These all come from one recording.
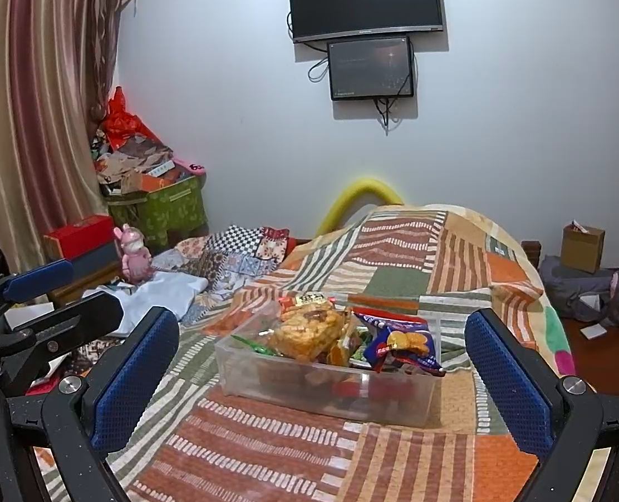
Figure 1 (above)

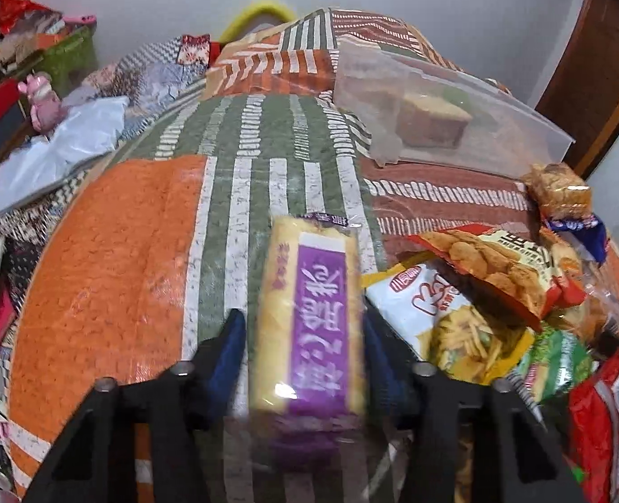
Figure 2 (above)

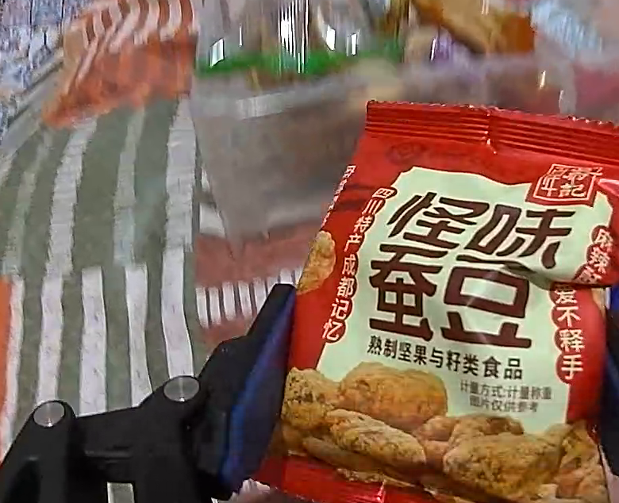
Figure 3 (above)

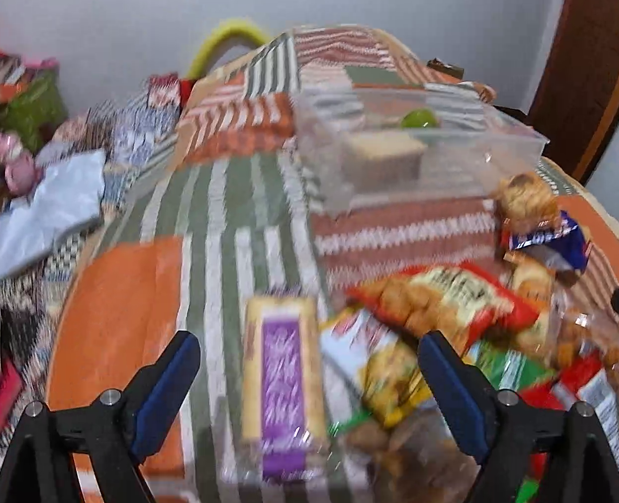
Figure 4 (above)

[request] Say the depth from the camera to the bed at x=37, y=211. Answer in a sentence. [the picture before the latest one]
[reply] The estimated depth of the bed at x=37, y=211 from the camera is 24.0cm.
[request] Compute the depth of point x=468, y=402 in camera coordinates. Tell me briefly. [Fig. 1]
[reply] The distance between the lens and point x=468, y=402 is 34.4cm.
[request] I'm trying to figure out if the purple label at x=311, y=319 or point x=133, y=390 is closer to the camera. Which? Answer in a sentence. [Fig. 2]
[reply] From the camera's viewpoint, the closer of the purple label at x=311, y=319 and point x=133, y=390 is point x=133, y=390.
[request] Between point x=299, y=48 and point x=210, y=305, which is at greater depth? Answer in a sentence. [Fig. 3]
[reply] Between point x=299, y=48 and point x=210, y=305, the one lying at greater depth is point x=210, y=305.
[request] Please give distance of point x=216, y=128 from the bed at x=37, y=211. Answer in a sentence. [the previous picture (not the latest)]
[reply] The Euclidean distance from point x=216, y=128 to the bed at x=37, y=211 measures 13.8cm.
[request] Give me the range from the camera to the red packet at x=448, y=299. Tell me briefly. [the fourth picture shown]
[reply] The depth of the red packet at x=448, y=299 is 15.4cm.
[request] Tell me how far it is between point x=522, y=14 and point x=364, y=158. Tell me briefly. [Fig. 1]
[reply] Taking depth into account, point x=522, y=14 and point x=364, y=158 are 109.5cm apart.
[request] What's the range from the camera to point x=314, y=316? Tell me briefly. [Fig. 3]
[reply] The picture puts point x=314, y=316 at a depth of 10.7cm.
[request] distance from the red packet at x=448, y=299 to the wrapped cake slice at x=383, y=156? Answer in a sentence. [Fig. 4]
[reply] The vector from the red packet at x=448, y=299 to the wrapped cake slice at x=383, y=156 has a length of 12.3cm.
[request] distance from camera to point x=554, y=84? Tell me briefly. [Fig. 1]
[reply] Looking through the camera, point x=554, y=84 is about 116.4cm away.
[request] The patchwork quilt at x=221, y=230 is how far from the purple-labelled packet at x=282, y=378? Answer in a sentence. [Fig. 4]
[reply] A straight line from the purple-labelled packet at x=282, y=378 to the patchwork quilt at x=221, y=230 would be 13.9cm long.
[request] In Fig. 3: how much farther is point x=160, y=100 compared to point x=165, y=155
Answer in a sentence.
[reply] Seen from the camera, point x=160, y=100 lies further off than point x=165, y=155 by about 4.1cm.
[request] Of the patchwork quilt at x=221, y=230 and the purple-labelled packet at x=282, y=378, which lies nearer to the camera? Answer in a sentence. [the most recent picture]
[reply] Depth-wise, of the patchwork quilt at x=221, y=230 and the purple-labelled packet at x=282, y=378, the nearer is the purple-labelled packet.
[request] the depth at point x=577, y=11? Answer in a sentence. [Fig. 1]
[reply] The distance from the camera to point x=577, y=11 comes out to 94.5cm.
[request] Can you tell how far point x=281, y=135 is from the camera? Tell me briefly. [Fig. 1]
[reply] Point x=281, y=135 appears at a camera distance of 172.2cm.
